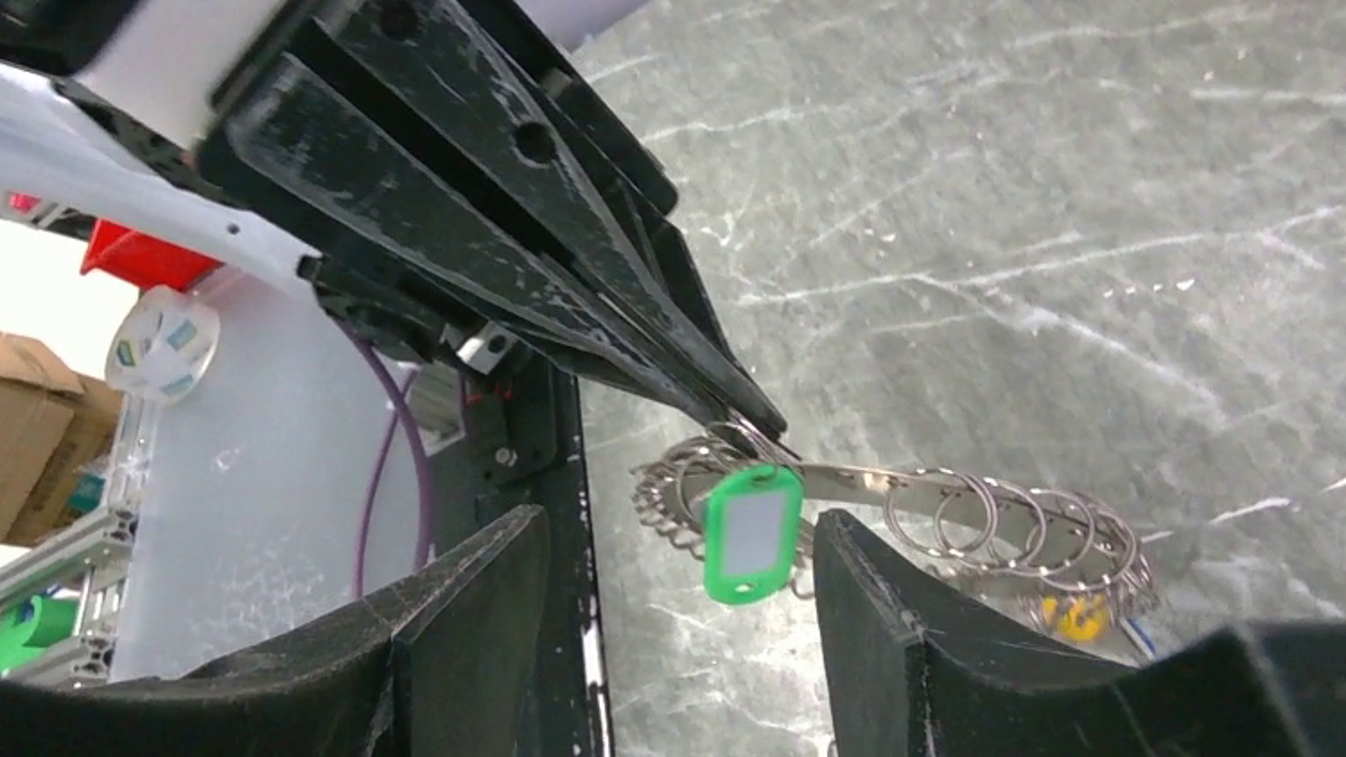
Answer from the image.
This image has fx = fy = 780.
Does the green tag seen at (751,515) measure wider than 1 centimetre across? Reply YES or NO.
YES.
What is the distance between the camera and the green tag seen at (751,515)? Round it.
7 inches.
